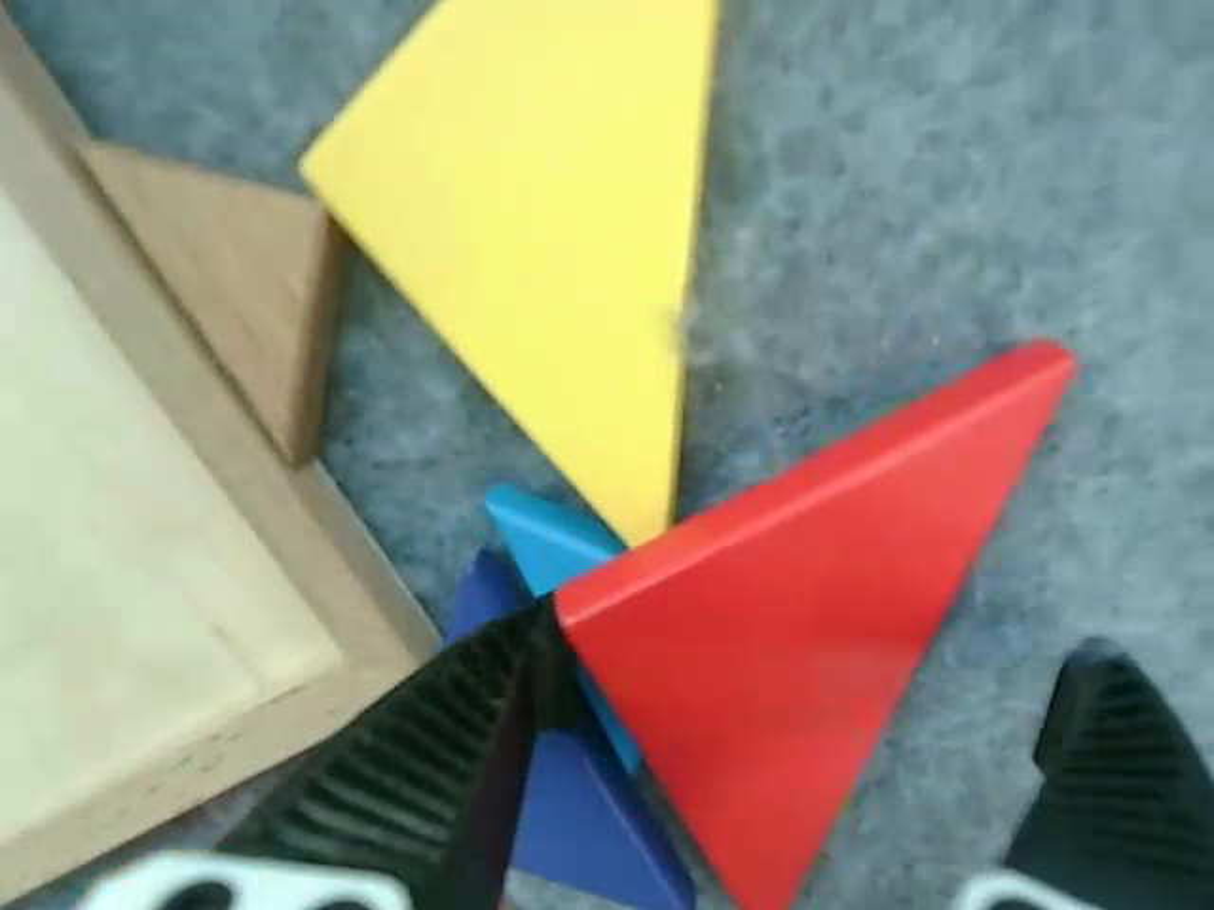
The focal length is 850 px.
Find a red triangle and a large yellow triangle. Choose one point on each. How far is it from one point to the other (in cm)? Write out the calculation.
Red triangle: at (755, 639), depth ≈ 10.6 cm
Large yellow triangle: at (513, 165), depth ≈ 9.8 cm
Difference across the image ≈ 6.3 cm
Depth difference = 10.6 − 9.8 = 0.8 cm
Straight-line distance = √(difference across the image² + depth difference²) = √(6.3² + 0.8²) = 6.4 cm
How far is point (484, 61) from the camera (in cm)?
9.5
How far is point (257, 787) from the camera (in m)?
0.144
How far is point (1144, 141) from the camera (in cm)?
9.8
